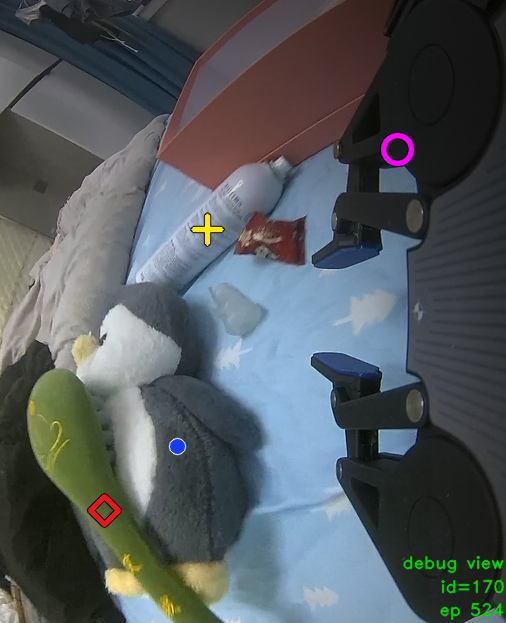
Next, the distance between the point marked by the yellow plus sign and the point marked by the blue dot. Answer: 22.4 centimeters
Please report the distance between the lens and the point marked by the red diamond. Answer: 17.1 centimeters
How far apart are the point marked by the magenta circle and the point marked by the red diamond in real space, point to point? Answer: 24.6 centimeters
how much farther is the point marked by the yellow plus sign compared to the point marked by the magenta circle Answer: 27.4 centimeters
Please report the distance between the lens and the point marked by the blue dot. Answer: 20.8 centimeters
